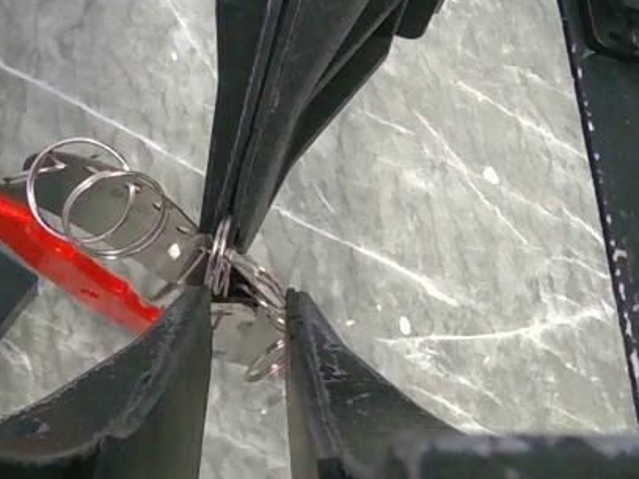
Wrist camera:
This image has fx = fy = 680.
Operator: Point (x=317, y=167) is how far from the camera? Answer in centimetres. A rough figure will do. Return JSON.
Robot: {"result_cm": 34}
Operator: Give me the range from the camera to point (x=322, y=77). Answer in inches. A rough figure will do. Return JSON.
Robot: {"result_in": 6}
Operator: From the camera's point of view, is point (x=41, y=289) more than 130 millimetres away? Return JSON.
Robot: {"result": true}
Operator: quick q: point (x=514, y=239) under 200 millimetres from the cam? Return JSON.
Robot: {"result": false}
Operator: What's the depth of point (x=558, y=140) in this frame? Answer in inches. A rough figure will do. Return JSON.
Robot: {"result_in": 16}
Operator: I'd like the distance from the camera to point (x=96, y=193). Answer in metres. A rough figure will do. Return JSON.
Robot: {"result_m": 0.15}
